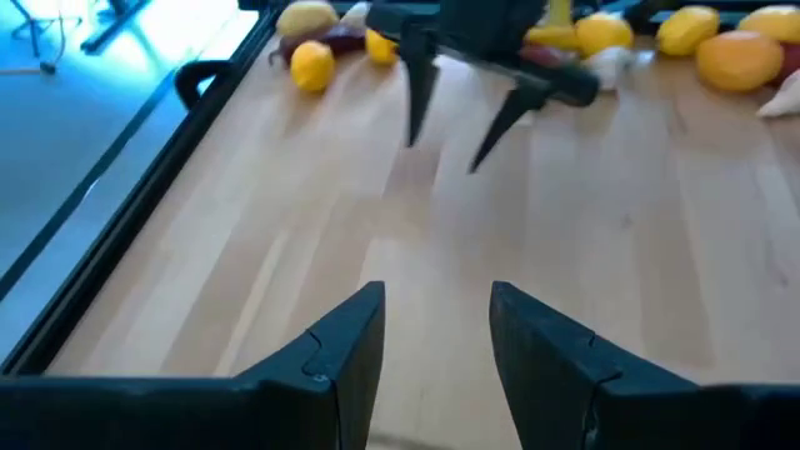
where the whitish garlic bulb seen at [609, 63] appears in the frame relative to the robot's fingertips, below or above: above
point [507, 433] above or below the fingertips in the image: below
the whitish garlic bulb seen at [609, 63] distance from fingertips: 0.448 metres
